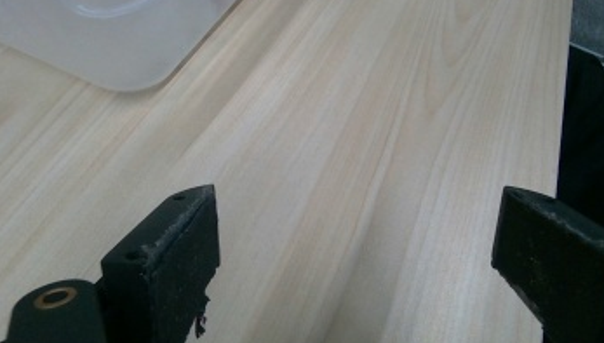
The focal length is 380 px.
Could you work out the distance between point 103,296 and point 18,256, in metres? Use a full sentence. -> As the crow flies, point 103,296 to point 18,256 is 0.101 m.
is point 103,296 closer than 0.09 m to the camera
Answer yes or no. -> yes
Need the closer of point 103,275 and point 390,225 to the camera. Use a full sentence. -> Of point 390,225 and point 103,275, the one nearer the lens is point 103,275.
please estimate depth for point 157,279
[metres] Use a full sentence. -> The camera sees point 157,279 at a depth of 0.066 m.
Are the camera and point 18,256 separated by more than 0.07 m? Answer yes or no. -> yes
